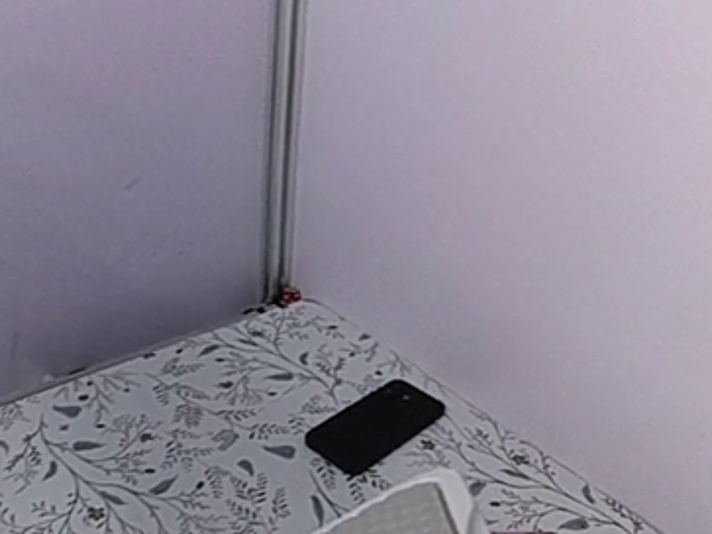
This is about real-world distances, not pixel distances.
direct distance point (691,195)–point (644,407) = 190 mm
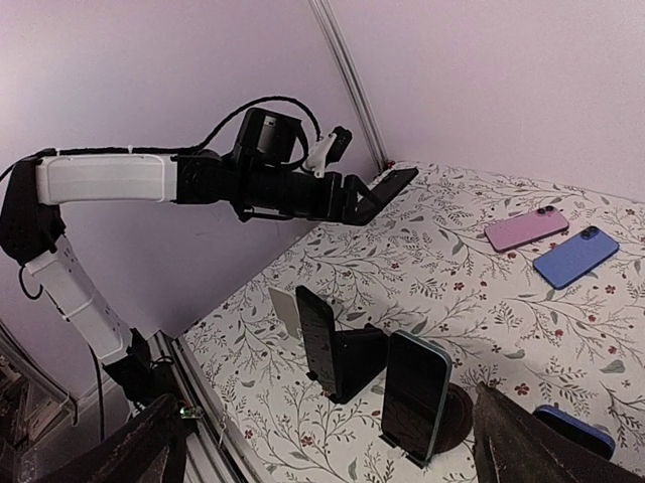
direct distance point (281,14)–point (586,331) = 847 mm
